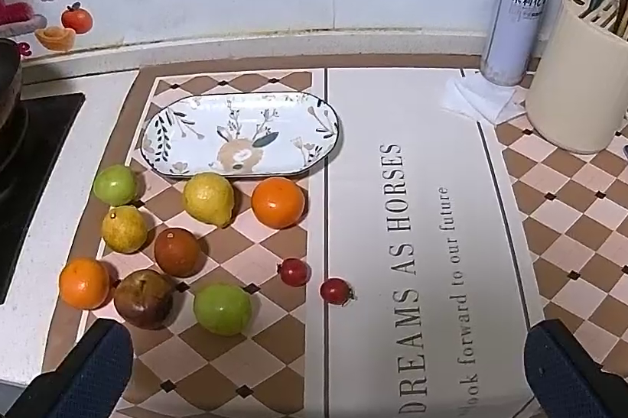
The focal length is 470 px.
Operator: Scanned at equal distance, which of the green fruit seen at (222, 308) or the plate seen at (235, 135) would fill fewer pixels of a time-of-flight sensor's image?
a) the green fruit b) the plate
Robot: a) the green fruit
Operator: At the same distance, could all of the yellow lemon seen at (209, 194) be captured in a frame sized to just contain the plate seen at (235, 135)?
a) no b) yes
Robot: b) yes
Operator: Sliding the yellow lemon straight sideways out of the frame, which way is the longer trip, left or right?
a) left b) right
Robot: b) right
